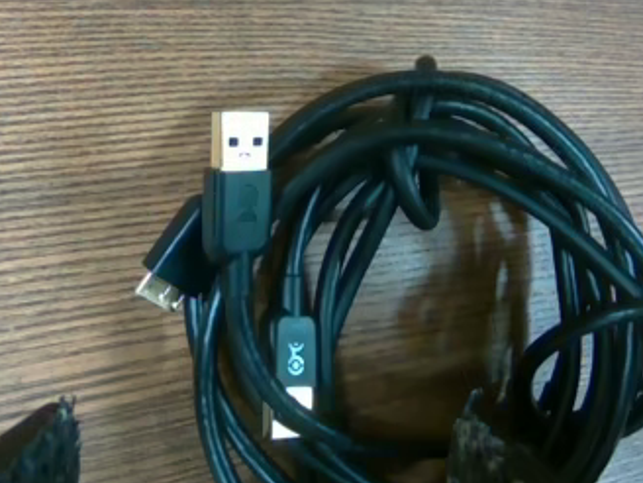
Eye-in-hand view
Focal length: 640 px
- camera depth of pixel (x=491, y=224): 209 mm
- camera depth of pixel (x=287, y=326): 157 mm
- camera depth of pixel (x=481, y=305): 208 mm
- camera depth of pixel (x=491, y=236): 209 mm
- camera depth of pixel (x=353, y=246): 180 mm
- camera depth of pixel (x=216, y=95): 167 mm
